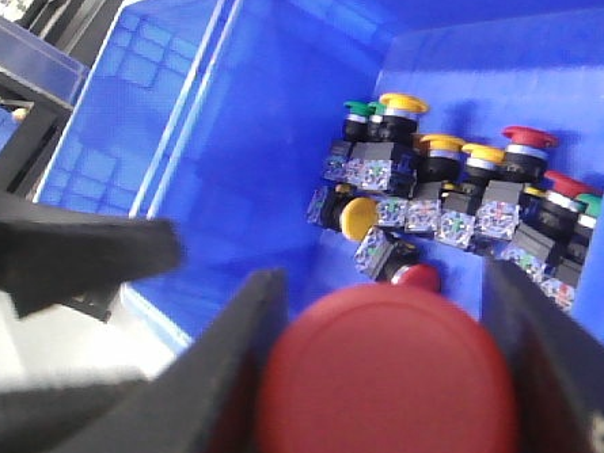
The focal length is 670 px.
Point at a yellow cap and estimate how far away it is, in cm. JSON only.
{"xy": [359, 216], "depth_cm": 55.5}
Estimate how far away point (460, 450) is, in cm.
8.6
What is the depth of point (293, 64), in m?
0.605
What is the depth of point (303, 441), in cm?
8.5
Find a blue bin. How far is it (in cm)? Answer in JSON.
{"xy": [114, 147], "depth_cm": 94.7}
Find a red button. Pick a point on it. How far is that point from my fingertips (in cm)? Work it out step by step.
Where the fingertips would meet: at (388, 315), depth ≈ 11.7 cm
Red button: at (386, 381), depth ≈ 9.1 cm
Ahead = object depth - fingertip depth = 9.1 - 11.7 = -2.6 cm
Right of the fingertips ≈ -0.1 cm
Down from the fingertips ≈ 0.2 cm
Distance = √(ahead² + right² + down²) = √((-2.6)² + (-0.1)² + 0.2²) = 2.6 cm
